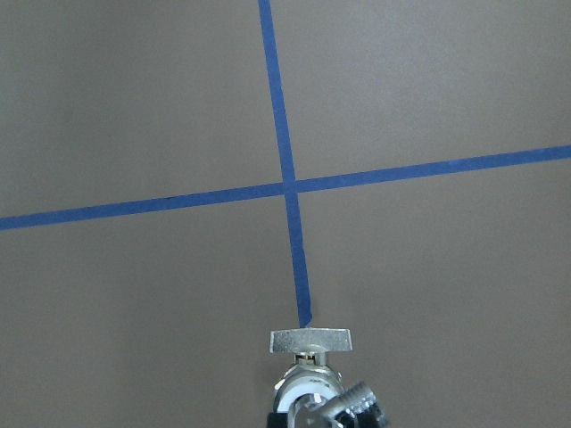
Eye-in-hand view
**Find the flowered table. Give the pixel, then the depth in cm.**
no flowered table in this image

**Can you tell me which is farther away, the flat rectangular silver handle at pixel 310,340 or the spot at pixel 410,153?**
spot at pixel 410,153

